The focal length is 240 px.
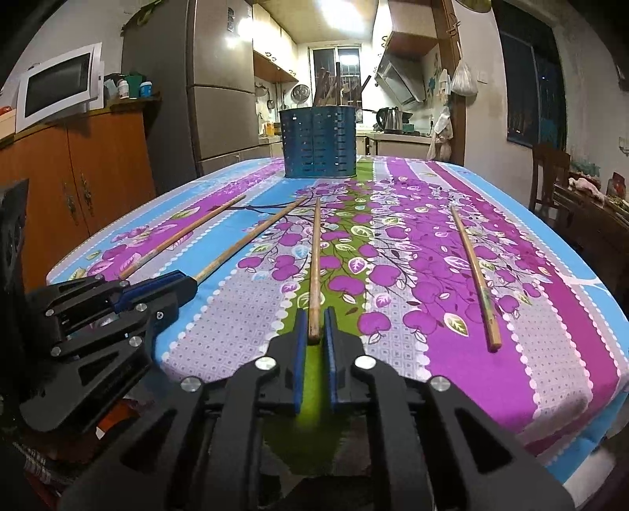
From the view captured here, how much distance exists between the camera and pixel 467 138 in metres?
1.178

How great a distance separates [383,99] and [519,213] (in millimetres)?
3466

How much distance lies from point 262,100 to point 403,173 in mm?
2984

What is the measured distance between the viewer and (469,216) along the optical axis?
265 mm

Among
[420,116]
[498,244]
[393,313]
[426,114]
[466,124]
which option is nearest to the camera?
[393,313]

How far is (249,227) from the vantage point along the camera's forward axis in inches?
10.18

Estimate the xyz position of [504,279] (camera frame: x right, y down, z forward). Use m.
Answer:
(0.152, 0.015, 0.151)

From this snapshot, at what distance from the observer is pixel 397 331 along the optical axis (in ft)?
0.407

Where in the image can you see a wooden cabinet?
(86,177)

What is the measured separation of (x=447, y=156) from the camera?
1.332 m

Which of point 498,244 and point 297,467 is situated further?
point 498,244

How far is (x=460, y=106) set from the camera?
1.099m

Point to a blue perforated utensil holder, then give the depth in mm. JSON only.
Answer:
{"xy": [319, 142], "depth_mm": 415}

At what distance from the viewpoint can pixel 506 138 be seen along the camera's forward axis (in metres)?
1.108

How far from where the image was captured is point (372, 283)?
16.3 centimetres

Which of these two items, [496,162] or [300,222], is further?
[496,162]

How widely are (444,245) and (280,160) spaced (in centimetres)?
64.4

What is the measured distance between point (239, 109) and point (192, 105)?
36.1 centimetres

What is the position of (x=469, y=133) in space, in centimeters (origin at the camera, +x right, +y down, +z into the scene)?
(98.8, -81.6, 115.6)

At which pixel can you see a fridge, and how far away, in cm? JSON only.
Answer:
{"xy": [220, 90], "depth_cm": 88.4}
